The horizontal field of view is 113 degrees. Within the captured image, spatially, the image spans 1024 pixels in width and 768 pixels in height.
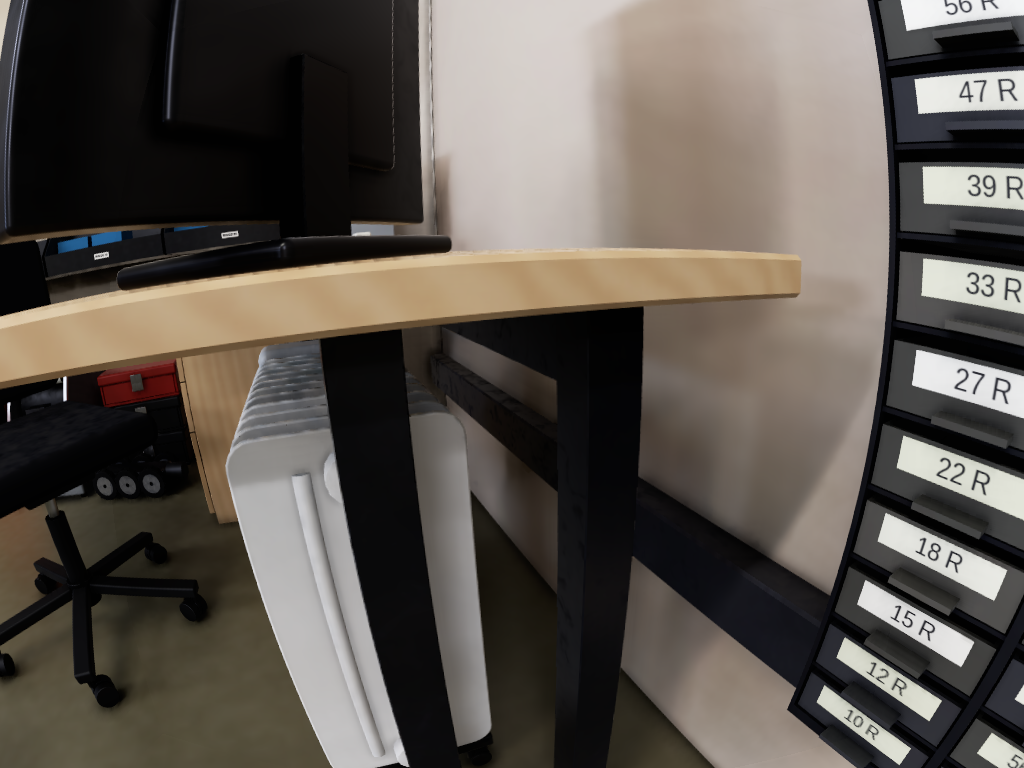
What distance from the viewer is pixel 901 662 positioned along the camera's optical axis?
0.206 metres

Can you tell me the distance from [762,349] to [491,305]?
0.409 metres

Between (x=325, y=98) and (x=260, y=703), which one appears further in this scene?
(x=260, y=703)

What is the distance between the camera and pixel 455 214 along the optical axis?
1387 millimetres

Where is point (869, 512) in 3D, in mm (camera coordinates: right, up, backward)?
(210, -75, -247)

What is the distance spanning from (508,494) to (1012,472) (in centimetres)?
118.2

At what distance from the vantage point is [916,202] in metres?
0.195

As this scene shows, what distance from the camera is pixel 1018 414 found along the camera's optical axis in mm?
158

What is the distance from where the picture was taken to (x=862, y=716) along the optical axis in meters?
0.238

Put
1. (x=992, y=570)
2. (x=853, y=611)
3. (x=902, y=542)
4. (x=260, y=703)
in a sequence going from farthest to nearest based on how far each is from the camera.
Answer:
(x=260, y=703), (x=853, y=611), (x=902, y=542), (x=992, y=570)

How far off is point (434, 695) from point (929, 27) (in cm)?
57.1

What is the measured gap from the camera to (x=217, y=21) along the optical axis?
8.69 inches

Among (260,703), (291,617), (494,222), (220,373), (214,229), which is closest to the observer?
(291,617)

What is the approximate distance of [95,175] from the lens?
0.182 metres

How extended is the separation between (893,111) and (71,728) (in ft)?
4.436

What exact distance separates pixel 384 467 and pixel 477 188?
1029 mm

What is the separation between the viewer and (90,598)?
0.805m

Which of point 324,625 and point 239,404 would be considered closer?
point 324,625

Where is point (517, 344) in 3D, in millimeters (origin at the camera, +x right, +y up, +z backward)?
(6, 42, -543)

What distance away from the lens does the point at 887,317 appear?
0.735 ft

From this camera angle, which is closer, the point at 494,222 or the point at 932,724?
the point at 932,724

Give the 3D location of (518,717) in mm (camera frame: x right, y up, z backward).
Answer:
(11, -566, -752)

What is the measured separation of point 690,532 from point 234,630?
3.168 ft
